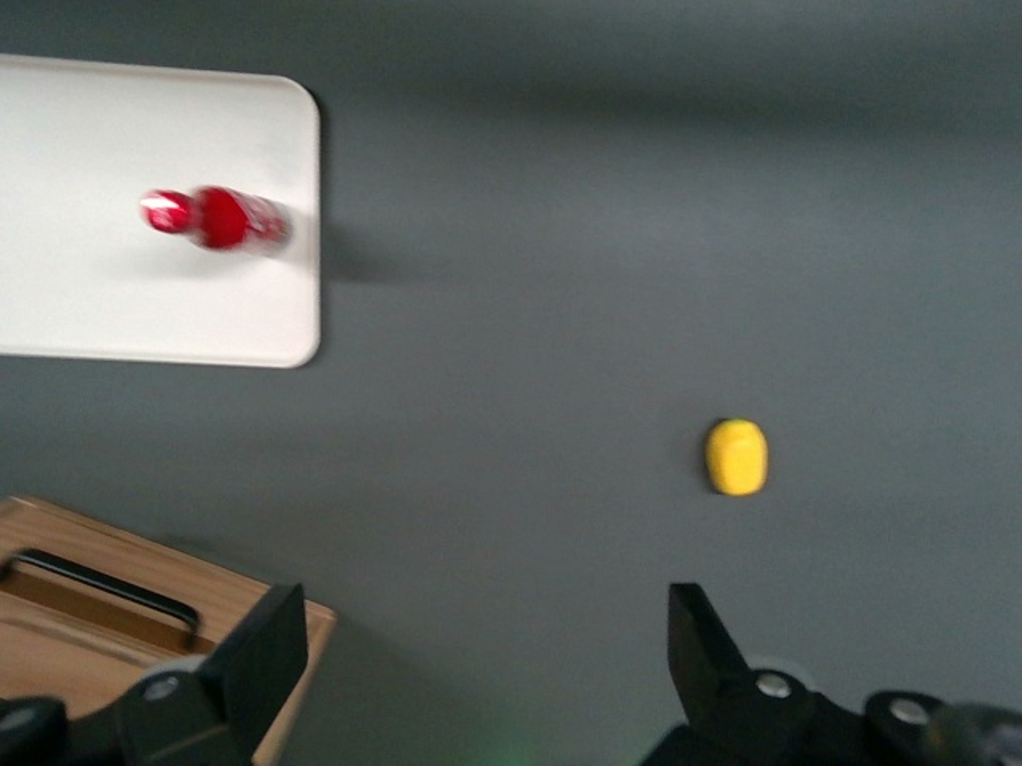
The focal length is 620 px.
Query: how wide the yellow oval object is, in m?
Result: 0.058 m
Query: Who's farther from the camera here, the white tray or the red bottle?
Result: The white tray
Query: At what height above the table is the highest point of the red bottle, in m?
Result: 0.168 m
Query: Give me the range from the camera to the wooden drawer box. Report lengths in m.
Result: 0.465 m
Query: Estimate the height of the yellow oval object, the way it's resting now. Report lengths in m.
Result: 0.042 m
